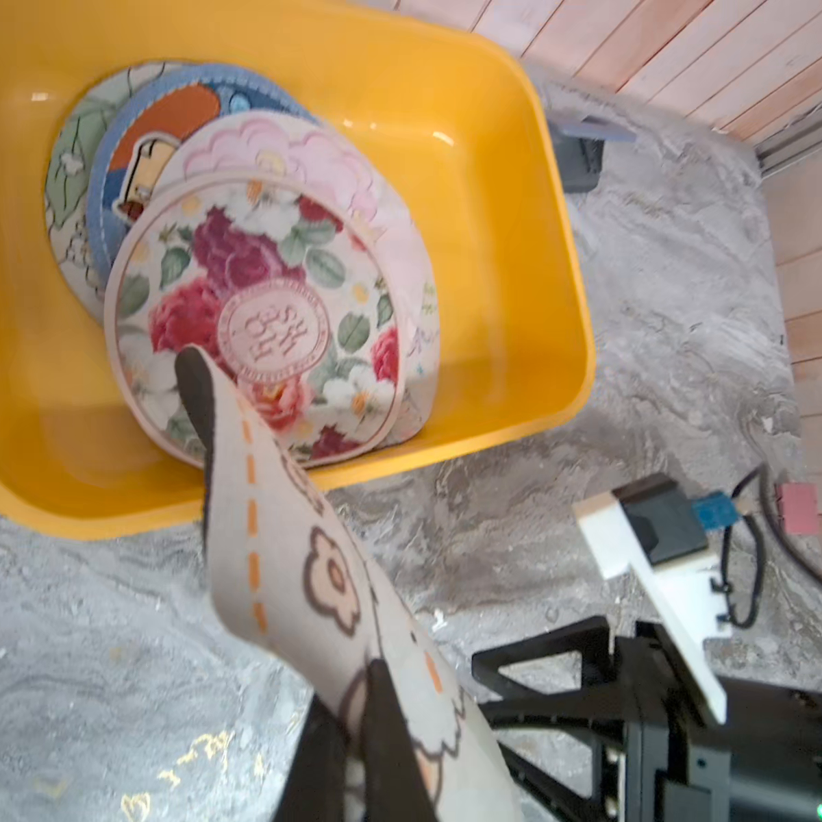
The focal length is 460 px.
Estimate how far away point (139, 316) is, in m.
0.244
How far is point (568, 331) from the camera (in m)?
0.312
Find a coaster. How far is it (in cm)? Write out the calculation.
Location: (246, 272)
Endpoints: (104, 317), (395, 317)
Size in pixels = 395 − 104 = 291 px
True size ≈ 17.1 cm
Depth = focal length × true size / size in pixels = 460 × 17.1 / 291 = 27.0 cm
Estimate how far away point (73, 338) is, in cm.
24.8
